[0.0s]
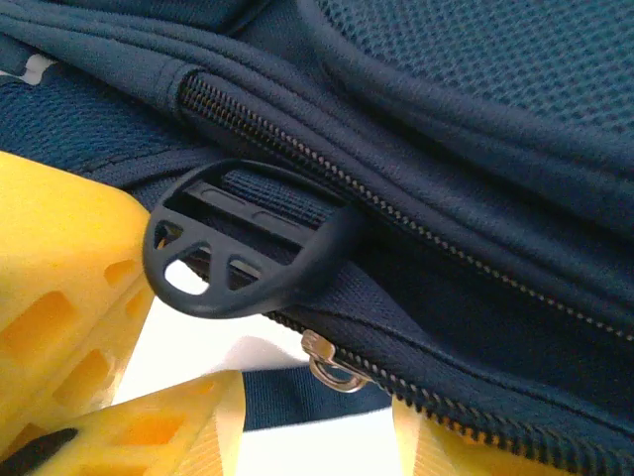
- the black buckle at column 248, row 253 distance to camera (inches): 2.7
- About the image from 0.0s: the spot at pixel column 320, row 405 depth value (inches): 6.3
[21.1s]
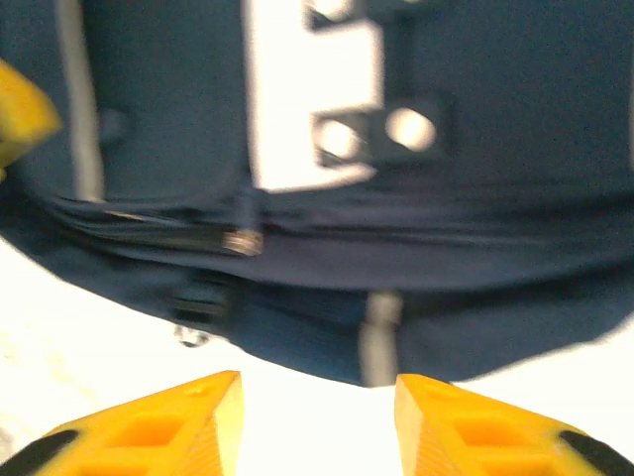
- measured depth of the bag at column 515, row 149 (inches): 6.0
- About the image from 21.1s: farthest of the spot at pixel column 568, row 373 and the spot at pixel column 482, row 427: spot at pixel column 568, row 373
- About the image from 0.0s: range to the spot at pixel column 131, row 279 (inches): 2.7
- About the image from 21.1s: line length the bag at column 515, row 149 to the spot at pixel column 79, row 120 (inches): 8.7
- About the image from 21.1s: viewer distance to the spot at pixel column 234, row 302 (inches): 7.9
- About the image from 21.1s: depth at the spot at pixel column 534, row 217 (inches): 6.1
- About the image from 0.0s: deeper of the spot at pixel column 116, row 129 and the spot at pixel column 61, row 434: spot at pixel column 116, row 129
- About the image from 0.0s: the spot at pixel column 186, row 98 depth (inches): 3.4
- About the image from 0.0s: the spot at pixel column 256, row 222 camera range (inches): 3.0
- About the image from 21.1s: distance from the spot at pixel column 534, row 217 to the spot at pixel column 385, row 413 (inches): 5.4
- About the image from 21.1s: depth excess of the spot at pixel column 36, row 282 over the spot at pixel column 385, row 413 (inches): 3.8
